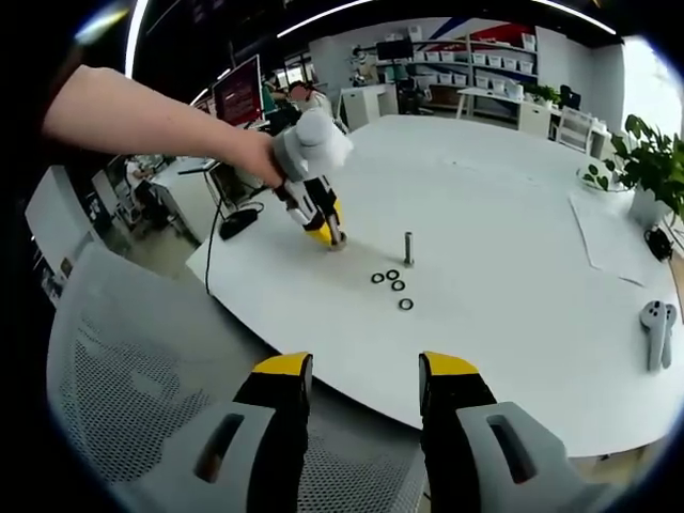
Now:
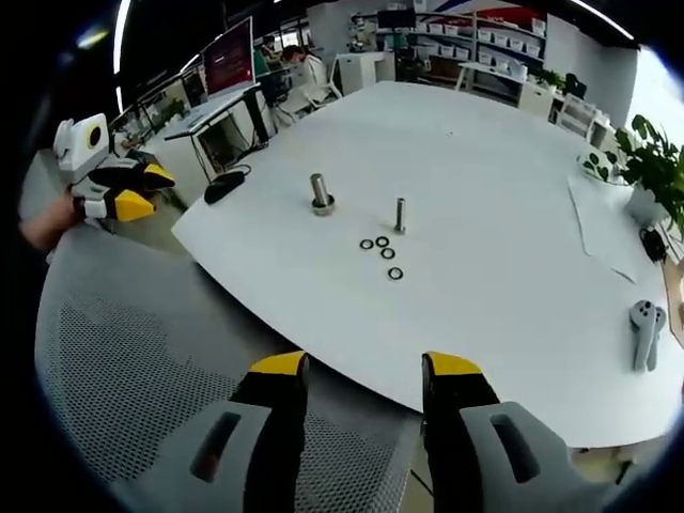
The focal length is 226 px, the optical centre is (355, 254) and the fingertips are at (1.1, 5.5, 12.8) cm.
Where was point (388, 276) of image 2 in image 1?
[398, 307]
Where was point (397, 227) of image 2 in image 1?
[406, 260]
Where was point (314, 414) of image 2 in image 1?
[328, 441]
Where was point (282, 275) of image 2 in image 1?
[297, 309]
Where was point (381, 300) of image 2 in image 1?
[392, 330]
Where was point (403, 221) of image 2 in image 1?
[412, 254]
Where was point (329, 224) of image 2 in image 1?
[341, 261]
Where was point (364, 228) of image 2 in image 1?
[375, 262]
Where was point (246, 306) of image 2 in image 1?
[262, 338]
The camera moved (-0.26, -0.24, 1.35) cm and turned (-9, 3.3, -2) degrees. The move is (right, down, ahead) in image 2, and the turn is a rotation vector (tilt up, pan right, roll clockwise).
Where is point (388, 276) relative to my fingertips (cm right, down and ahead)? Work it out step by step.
Match in image 1: (398, 307)
Lens distortion: small
With the camera's turn undone = (398, 307) rotated by (9, -3.3, 2) degrees = (383, 271)
Shift in x = 383 - 388 = -5 px, too small to triangulate
Estimated depth ≈ 28.0 cm
Right of the camera = (x - centre x) × depth / focal length = (388 - 355) × 28.0 / 226 = 4.1 cm
Down from the camera = (y - centre y) × depth / focal length = (276 - 254) × 28.0 / 226 = 2.7 cm
From the fingertips = (right, down, depth) - fingertips = (4.1, 2.7, 28.0) - (1.1, 5.5, 12.8) = (3.0, -2.8, 15.2) cm
If I closed now, would that point be between the fingertips? no
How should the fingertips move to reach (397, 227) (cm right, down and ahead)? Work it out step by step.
Match in image 1: (406, 260)
Lens distortion: small
With the camera's turn undone = (406, 260) rotated by (9, -3.3, 2) degrees = (393, 226)
Shift in x = 393 - 397 = -4 px, too small to triangulate
Estimated depth ≈ 31.2 cm
Right of the camera ≈ 5.8 cm
Down from the camera ≈ -3.9 cm
From the fingertips = (right, down, depth) - fingertips = (5.8, -3.9, 31.2) - (1.1, 5.5, 12.8) = (4.7, -9.4, 18.4) cm
If I closed now, would that point be between the fingertips? no
